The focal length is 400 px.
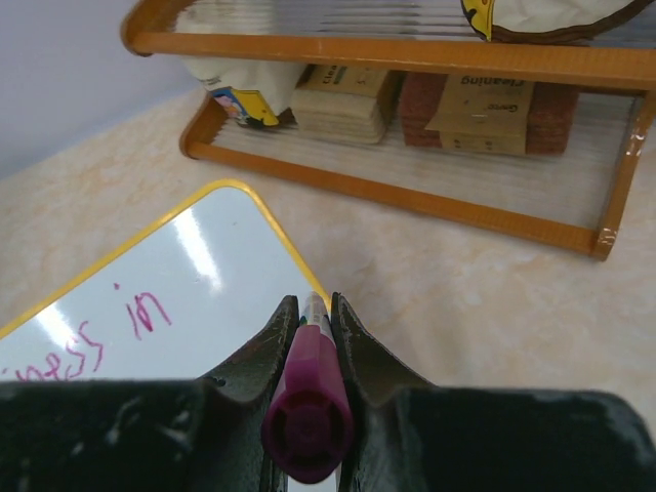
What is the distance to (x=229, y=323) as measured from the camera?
268 mm

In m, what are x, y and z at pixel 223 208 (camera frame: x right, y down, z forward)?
(-0.068, -0.027, 0.265)

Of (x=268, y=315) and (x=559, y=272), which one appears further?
(x=559, y=272)

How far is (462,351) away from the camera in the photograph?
340 mm

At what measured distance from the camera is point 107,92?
2.072 feet

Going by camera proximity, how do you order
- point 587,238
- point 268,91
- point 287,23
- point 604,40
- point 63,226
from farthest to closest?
point 63,226, point 268,91, point 287,23, point 587,238, point 604,40

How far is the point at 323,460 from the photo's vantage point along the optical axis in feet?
0.233

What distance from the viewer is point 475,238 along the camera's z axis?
0.379 metres

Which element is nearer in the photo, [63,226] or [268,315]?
[268,315]

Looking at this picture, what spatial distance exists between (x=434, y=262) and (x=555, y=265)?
4.04 inches

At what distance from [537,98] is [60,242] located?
625 mm

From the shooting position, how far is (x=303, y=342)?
0.097m

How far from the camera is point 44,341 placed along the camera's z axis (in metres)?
0.269

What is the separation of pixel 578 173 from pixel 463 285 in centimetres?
15.0

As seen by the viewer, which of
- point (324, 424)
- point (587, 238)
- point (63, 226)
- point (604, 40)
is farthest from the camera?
point (63, 226)

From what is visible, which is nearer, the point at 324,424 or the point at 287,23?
the point at 324,424

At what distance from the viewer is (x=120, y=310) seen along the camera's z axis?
268 millimetres

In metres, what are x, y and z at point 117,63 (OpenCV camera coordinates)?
(-0.315, -0.279, 0.594)

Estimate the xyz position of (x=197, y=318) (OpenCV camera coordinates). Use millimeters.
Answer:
(-87, 46, 268)

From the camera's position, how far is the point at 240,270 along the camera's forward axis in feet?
0.874

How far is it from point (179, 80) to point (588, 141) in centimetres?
57.6

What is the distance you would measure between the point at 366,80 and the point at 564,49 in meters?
0.206

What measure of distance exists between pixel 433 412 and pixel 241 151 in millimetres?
527
